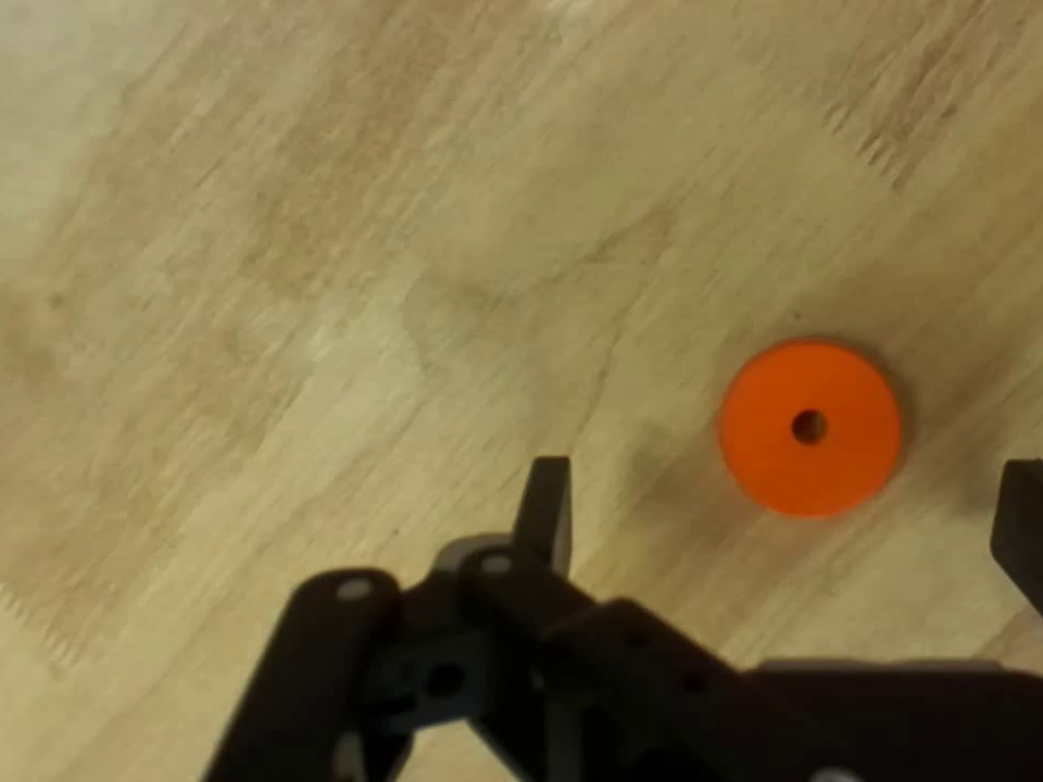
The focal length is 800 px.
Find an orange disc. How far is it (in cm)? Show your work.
Pixel: (811, 416)
Opposite edges: (719, 427), (900, 427)
Apparent span = 900 - 719 = 181 px
Real span ≈ 3.6 cm
Distance from the camera = focal length * real span / apparent span = 800 * 3.6 / 181 = 15.9 cm
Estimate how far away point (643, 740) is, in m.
0.081
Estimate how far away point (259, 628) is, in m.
0.198
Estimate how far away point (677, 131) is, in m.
0.169
